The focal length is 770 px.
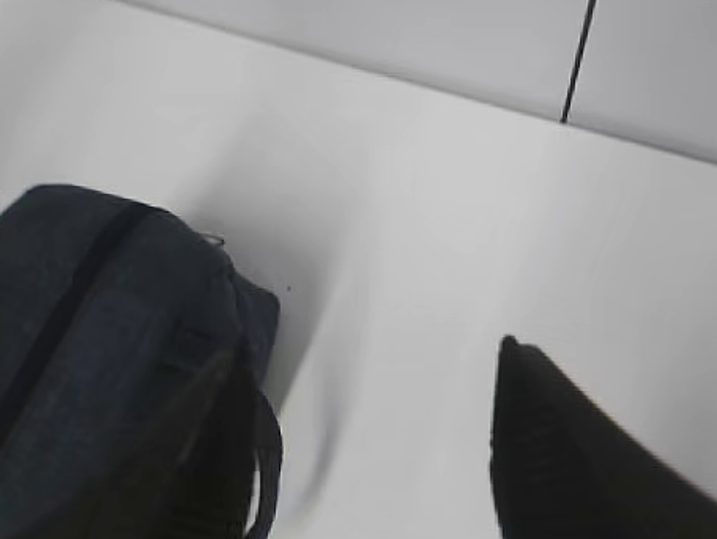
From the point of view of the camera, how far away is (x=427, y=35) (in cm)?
54.6

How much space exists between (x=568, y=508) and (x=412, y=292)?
47.5cm

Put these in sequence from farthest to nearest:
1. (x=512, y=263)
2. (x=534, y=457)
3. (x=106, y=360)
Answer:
(x=512, y=263) > (x=106, y=360) > (x=534, y=457)

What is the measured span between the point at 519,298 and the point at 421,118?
169mm

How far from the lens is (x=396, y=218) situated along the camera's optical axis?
1.918ft

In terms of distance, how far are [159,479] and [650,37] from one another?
0.46 metres

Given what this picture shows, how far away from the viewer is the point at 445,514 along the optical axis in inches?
19.80

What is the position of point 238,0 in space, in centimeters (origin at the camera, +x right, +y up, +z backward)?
(-9.3, 21.0, -60.1)

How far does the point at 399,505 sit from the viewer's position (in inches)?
20.05

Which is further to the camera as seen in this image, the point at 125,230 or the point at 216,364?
the point at 125,230

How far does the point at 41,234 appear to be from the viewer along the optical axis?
385 millimetres

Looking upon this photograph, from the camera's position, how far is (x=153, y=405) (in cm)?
36.8

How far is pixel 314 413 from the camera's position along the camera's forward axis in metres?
0.54

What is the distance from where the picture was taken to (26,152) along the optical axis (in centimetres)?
65.8

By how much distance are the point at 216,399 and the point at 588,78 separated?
47.9cm

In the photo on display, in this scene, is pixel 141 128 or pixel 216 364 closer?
pixel 216 364

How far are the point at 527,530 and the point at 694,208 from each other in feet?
1.66

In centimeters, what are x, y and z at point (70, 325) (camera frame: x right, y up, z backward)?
(-13.6, -2.6, -37.3)

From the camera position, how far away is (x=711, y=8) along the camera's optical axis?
0.42 meters

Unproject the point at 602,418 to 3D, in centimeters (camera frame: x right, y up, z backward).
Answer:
(3.0, -1.8, -9.6)

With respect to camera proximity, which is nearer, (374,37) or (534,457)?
(534,457)

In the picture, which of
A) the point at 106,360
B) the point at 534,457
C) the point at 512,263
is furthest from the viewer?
the point at 512,263

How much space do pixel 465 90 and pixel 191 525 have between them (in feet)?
1.79
